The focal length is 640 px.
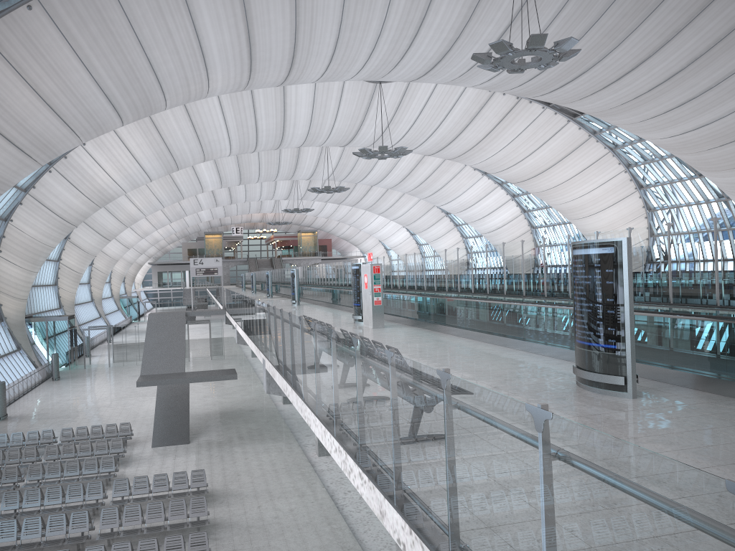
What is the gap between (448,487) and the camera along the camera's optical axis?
3311 mm

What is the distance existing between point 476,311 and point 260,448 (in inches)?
523

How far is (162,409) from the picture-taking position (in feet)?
90.5

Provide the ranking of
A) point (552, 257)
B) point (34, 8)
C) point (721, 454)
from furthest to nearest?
point (34, 8)
point (552, 257)
point (721, 454)

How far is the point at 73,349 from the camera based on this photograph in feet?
158

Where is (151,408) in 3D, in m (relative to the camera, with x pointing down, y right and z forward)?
(6.81, -11.06, 32.53)

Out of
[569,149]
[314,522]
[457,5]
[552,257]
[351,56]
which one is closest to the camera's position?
[552,257]

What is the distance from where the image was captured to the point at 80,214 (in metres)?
44.3

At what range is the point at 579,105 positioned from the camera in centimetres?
3747

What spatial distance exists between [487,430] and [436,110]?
148 feet

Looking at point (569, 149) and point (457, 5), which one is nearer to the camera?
point (457, 5)

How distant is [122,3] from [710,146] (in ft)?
104

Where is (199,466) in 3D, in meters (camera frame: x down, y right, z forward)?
(6.67, -5.87, 22.19)

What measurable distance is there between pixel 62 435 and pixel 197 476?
30.1 feet

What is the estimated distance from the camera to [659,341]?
335 inches

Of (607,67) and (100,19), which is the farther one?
(607,67)

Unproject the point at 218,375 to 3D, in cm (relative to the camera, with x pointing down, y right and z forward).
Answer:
(375, -558, 2384)

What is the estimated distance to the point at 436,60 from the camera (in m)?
31.7

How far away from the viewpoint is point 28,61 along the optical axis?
75.3ft

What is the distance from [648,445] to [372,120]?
4312 cm

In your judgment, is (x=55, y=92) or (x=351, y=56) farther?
(x=351, y=56)

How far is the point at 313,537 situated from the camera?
15.9m

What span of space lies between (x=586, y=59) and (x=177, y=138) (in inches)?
1029
